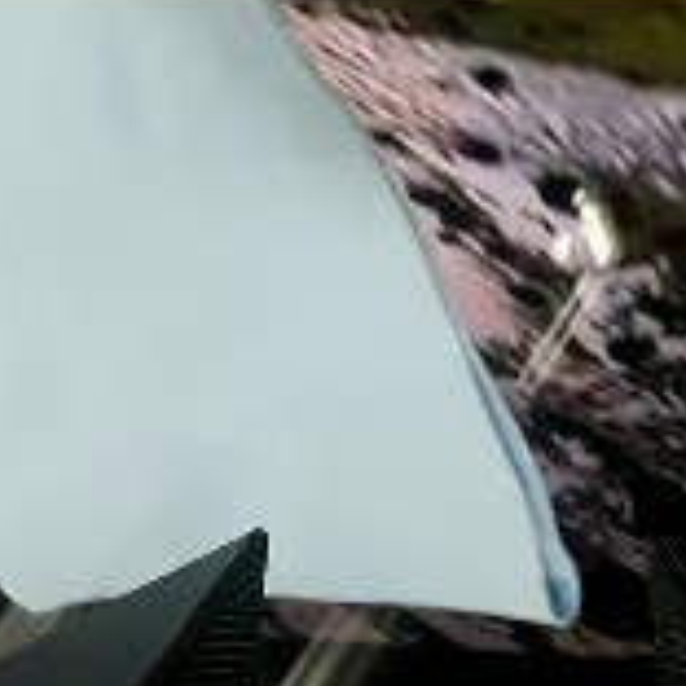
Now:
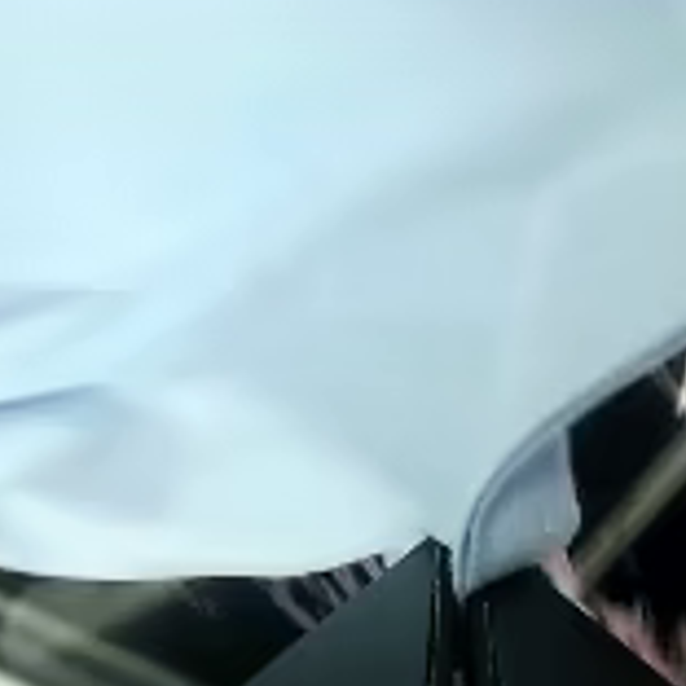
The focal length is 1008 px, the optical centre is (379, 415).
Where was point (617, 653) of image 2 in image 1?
on the gripper
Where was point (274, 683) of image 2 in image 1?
on the gripper
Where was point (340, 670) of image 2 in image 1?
on the gripper
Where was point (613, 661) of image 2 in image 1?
on the gripper
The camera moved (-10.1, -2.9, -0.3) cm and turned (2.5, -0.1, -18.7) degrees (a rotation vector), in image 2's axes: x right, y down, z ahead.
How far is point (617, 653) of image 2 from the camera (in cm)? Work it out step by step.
Match in image 1: it moves with the camera, so can't triangulate
Depth: about 11.7 cm
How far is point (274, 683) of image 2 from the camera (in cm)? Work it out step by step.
Match in image 1: it moves with the camera, so can't triangulate
Depth: about 11.1 cm
